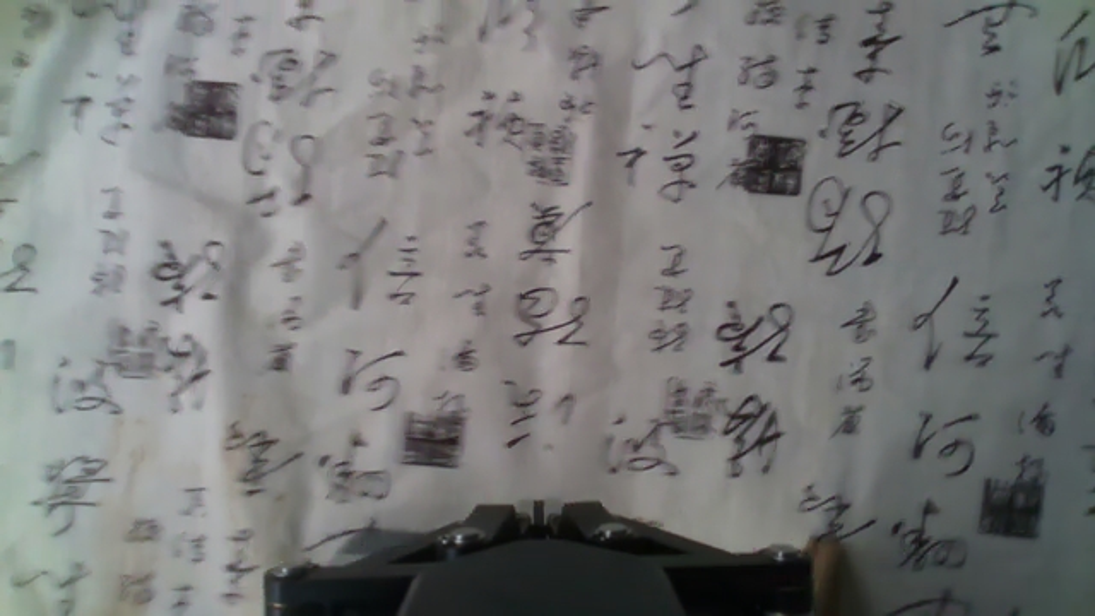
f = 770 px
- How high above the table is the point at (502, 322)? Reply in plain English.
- Its height is 0 millimeters.
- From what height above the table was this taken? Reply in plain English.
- It's 420 millimeters up.
